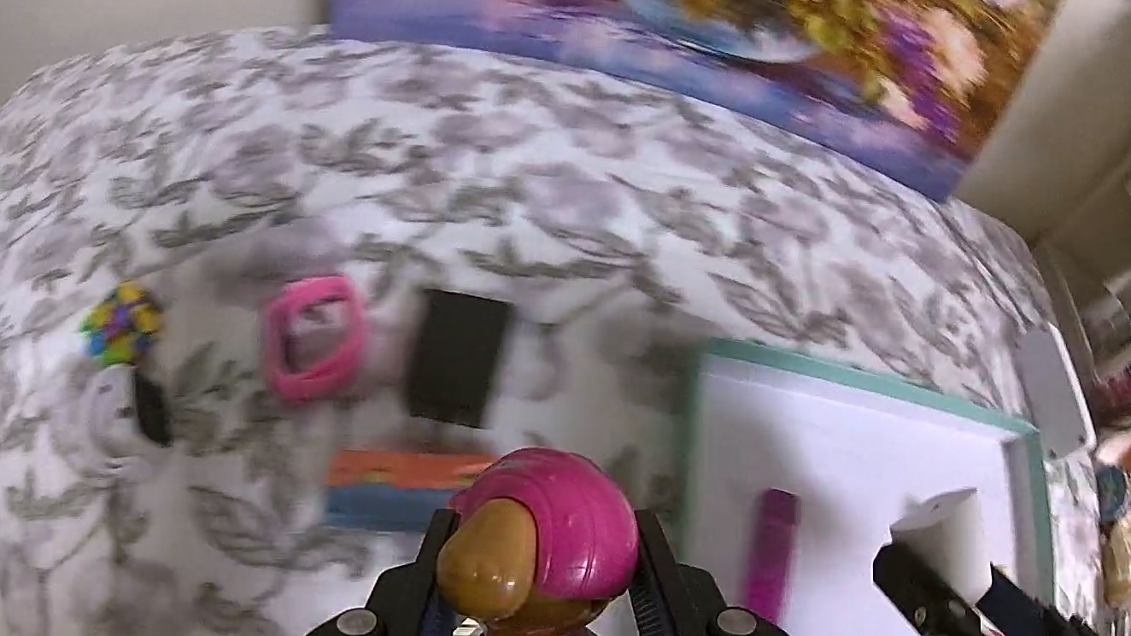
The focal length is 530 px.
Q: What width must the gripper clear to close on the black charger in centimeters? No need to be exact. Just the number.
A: 4
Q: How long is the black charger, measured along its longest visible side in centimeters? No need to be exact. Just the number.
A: 6
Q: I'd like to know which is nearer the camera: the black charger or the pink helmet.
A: pink helmet
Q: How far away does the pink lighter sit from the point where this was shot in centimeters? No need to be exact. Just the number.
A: 22
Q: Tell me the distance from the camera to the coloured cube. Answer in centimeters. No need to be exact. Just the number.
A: 20
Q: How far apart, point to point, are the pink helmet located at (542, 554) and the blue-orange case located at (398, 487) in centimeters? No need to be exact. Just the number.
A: 11
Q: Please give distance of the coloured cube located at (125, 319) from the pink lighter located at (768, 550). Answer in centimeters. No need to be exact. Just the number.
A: 33
